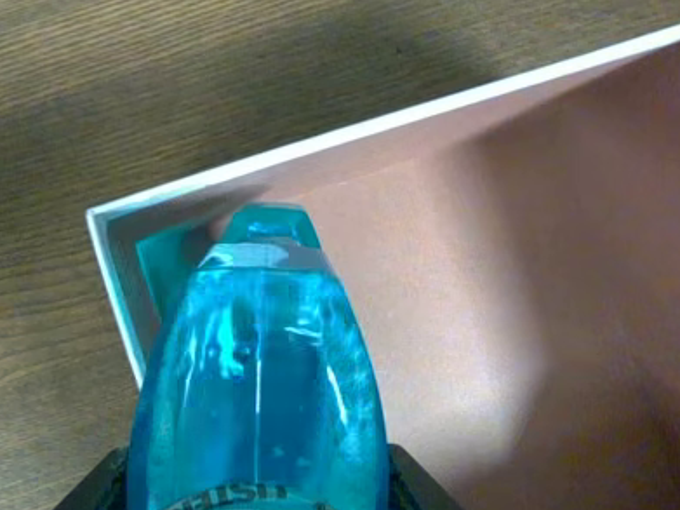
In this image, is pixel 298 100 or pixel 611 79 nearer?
pixel 611 79

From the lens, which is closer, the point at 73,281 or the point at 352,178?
the point at 73,281

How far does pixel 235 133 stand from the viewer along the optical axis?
240 mm

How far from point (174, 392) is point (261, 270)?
22 mm

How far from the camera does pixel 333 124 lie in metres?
0.249

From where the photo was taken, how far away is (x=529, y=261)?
26.0cm

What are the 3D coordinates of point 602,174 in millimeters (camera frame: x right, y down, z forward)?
(104, -32, 243)

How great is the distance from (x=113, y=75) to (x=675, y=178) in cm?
21.7

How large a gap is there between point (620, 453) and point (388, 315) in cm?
11.8

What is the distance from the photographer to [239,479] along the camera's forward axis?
0.233ft

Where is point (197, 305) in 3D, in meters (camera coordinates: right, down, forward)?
(-0.021, 0.007, 0.082)

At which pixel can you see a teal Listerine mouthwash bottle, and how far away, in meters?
(253,380), 0.077 meters

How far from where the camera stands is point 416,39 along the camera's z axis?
260 mm

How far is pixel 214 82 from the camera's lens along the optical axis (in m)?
0.240

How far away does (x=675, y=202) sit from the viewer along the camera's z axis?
214mm

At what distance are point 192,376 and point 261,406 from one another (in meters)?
0.011

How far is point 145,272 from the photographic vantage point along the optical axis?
0.176 metres

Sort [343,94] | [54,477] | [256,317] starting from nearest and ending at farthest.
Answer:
[256,317] → [54,477] → [343,94]
